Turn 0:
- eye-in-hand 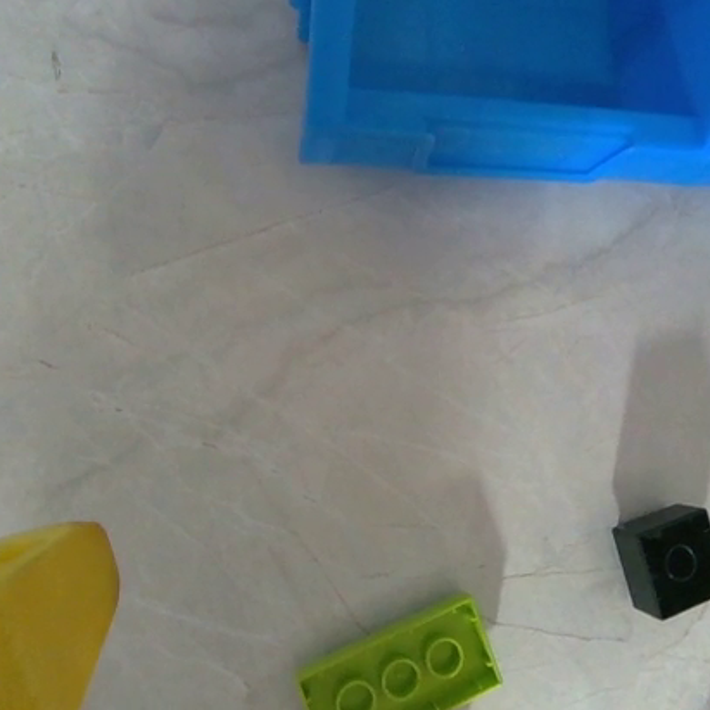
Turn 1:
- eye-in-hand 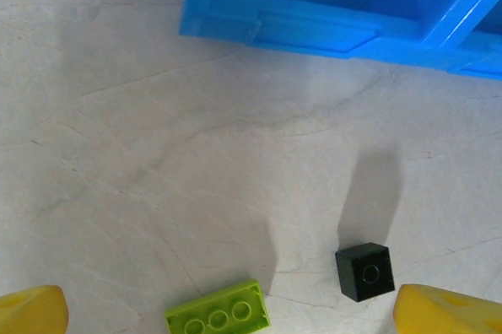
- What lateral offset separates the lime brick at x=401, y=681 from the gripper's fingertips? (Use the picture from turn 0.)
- Should be 0.6 inches left.
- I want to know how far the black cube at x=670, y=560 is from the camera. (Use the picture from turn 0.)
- Its depth is about 9.7 inches.
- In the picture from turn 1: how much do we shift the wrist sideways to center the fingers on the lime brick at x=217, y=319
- Close to 0.3 inches left.
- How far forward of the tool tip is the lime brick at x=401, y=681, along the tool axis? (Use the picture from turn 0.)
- Close to 3.1 inches.
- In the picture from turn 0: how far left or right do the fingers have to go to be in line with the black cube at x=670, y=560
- I'd say 3.2 inches right.
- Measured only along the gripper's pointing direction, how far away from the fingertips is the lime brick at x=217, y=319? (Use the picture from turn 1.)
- The lime brick at x=217, y=319 is 3.3 inches ahead.
